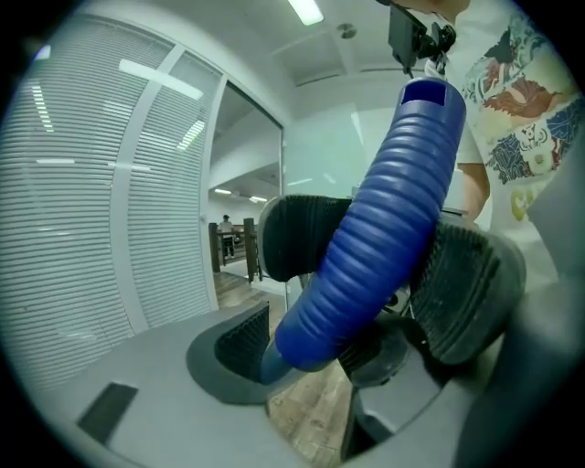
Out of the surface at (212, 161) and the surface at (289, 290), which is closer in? the surface at (289, 290)
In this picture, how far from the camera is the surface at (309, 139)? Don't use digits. one hundred forty-two centimetres
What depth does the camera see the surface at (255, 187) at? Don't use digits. four hundred twenty centimetres
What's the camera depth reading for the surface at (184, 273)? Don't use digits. sixty-six centimetres
